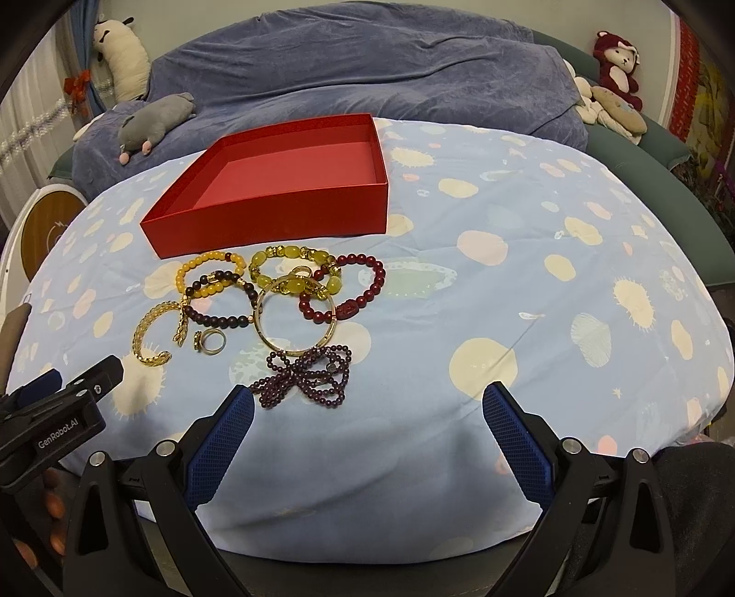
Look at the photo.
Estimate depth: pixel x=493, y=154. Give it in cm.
36.6 cm
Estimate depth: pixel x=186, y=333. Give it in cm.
18.9 cm
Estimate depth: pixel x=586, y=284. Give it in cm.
20.2 cm
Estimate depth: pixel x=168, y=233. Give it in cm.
21.7 cm
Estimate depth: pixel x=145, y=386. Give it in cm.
16.0 cm
